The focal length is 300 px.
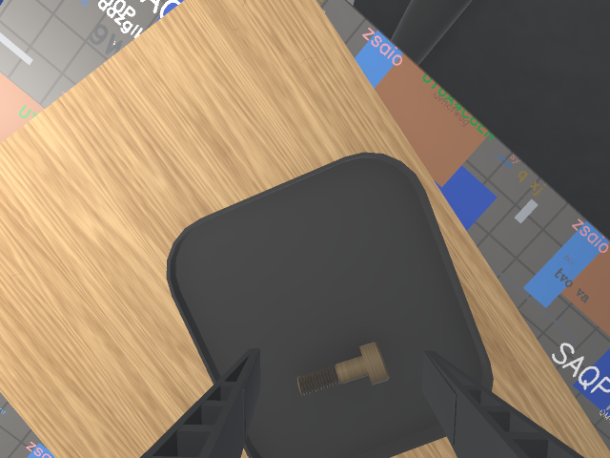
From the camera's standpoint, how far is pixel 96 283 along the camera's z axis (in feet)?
0.650

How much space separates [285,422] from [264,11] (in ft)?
0.869

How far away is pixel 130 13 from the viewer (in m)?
0.184

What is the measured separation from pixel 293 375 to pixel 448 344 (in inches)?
4.15

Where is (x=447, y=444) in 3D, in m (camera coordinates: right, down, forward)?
(0.099, 0.150, 0.207)

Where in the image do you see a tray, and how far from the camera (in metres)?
[326,301], 0.195 metres

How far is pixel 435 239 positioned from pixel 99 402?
0.253 m

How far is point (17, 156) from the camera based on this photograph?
0.190 m

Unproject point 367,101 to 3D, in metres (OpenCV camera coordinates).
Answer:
(0.039, -0.079, 0.185)

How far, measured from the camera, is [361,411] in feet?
0.663

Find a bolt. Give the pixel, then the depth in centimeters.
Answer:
[347,371], 18.2 centimeters

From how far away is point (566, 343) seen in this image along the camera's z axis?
202 millimetres

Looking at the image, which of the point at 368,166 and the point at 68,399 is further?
the point at 68,399

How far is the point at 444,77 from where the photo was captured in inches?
29.66

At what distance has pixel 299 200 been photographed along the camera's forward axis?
188 millimetres

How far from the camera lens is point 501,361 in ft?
0.659

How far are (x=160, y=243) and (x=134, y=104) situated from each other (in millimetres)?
89

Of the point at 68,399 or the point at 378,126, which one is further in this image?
the point at 68,399
